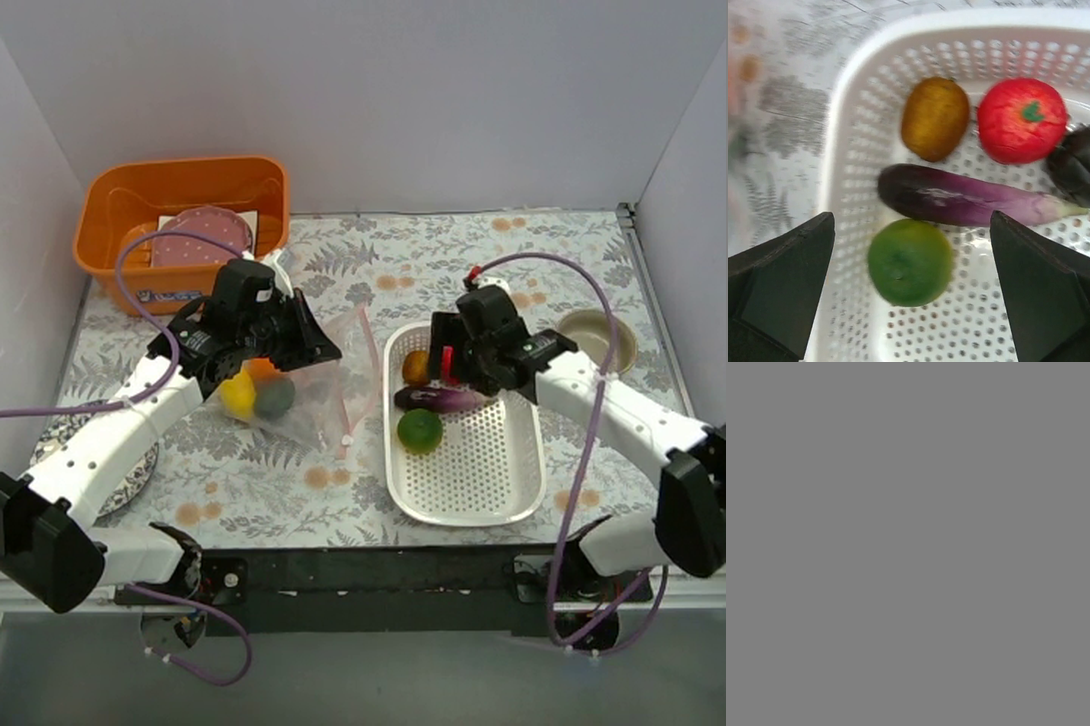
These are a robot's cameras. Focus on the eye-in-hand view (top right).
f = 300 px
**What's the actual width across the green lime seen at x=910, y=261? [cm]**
7.1 cm

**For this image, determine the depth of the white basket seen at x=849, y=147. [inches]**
9.1 in

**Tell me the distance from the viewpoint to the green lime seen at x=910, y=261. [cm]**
23.4 cm

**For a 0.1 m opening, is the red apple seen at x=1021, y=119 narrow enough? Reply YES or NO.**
YES

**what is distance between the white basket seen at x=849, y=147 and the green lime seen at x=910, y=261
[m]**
0.099 m

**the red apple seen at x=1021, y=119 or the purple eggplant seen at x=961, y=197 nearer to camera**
the red apple

